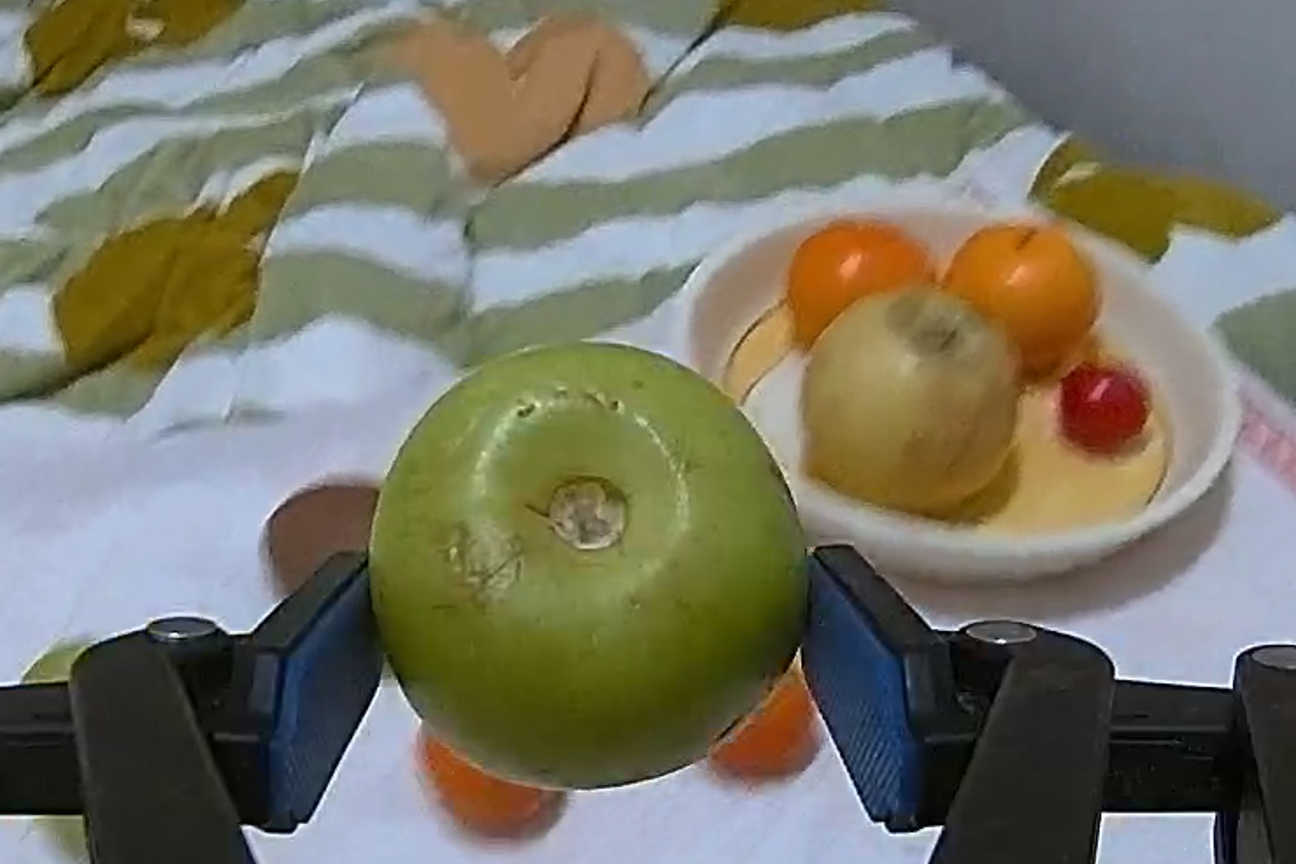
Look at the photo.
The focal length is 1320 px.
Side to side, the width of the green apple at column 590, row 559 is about 46 millimetres.
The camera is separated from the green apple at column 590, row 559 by 130 millimetres.
